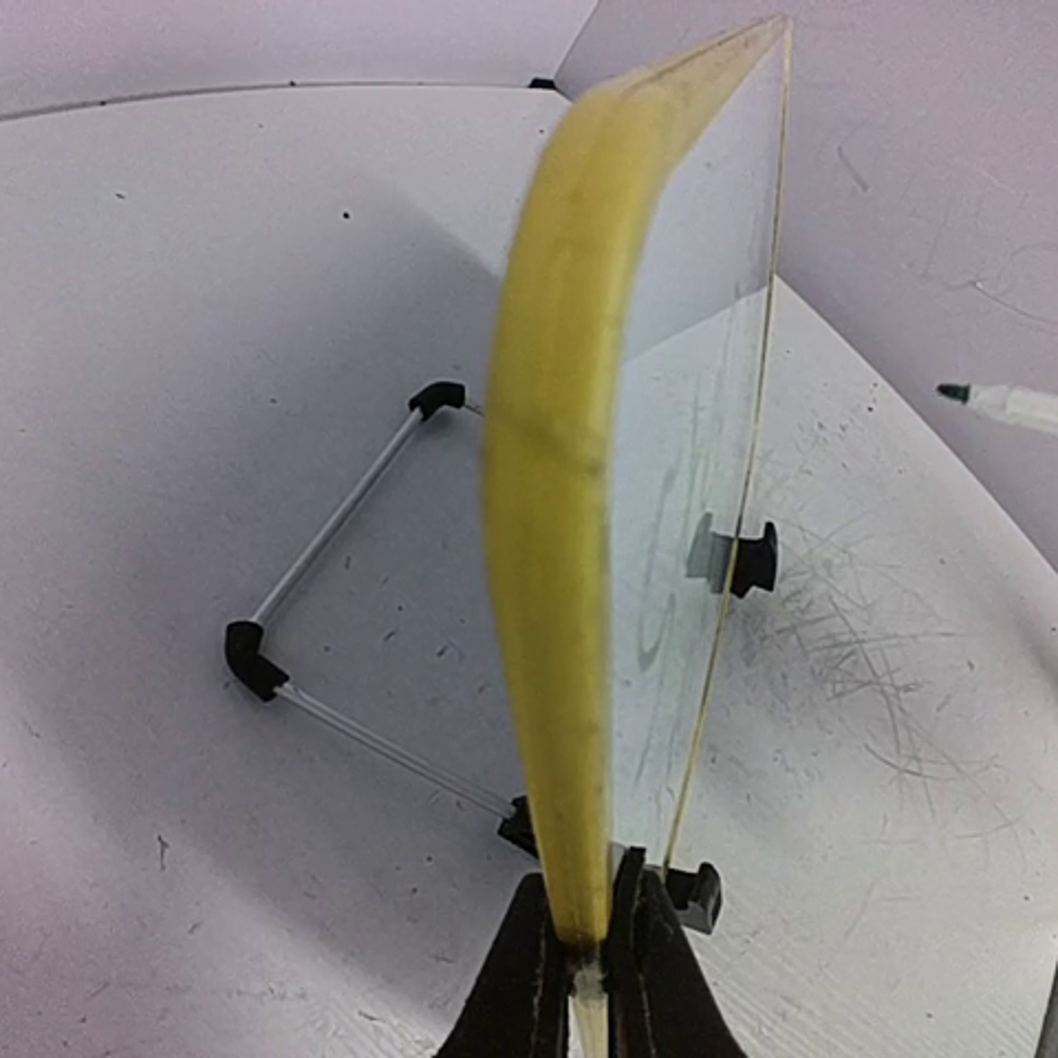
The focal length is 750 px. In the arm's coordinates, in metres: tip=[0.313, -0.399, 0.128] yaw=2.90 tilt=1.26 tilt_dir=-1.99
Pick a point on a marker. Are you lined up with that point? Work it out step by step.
Marker: pixel (1034, 406)
Going straight down, the gripper lands at: (378, 980)
Error right in the picture: about 0.076 m
Error up in the picture: about 0.091 m
Picture right, in the arm's axes = (cos(yaw), sin(yaw)) = (cos(2.90), sin(2.90)) = (-0.971, 0.239)
Picture up, in the arm's axes = (-sin(yaw), cos(yaw)) = (-0.239, -0.971)
Move = error right * picture right + error up * picture up = 0.076 * (-0.971, 0.239) + 0.091 * (-0.239, -0.971) = (-0.096, -0.070) m
Goal = tip + move = (0.313, -0.399) + (-0.096, -0.070) = (0.217, -0.469) m
Length of the move = sqrt((-0.096)^2 + (-0.070)^2) = 0.119 m
Lined up (within 0.02 m)? 0.119 >= 0.02, so no
